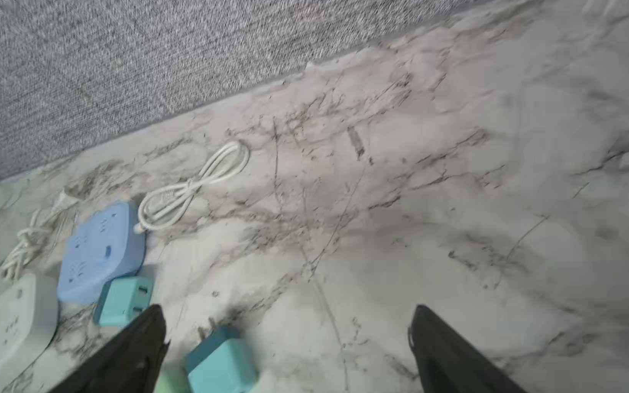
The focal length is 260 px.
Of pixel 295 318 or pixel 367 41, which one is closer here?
pixel 295 318

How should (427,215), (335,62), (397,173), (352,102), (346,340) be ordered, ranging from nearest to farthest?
(346,340), (427,215), (397,173), (352,102), (335,62)

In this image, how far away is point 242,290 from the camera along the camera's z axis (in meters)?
0.246

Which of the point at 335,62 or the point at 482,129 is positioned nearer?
the point at 482,129

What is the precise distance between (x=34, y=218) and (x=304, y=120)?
0.431 metres

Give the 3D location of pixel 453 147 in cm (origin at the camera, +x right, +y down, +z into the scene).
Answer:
(12.7, -4.4, 24.9)

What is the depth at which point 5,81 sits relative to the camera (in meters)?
0.377

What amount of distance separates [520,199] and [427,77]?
0.153 meters

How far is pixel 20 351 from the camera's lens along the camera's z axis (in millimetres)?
259

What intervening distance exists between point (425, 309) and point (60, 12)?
1.728 ft

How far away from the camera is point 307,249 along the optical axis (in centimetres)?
24.5

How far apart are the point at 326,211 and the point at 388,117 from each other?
0.398ft

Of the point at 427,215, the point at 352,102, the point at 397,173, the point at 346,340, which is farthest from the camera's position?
the point at 352,102

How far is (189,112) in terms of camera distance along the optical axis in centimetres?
40.8

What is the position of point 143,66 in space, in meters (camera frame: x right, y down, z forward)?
(-0.282, -0.201, 0.382)

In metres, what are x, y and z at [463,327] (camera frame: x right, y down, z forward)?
(0.099, 0.081, 0.191)

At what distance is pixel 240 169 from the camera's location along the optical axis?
0.311m

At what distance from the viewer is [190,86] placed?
41.8 centimetres

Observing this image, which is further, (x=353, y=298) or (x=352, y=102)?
(x=352, y=102)

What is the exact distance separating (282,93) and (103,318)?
0.321 meters

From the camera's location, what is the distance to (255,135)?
1.102ft

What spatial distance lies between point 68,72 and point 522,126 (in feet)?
2.045

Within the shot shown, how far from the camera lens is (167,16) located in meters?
0.328
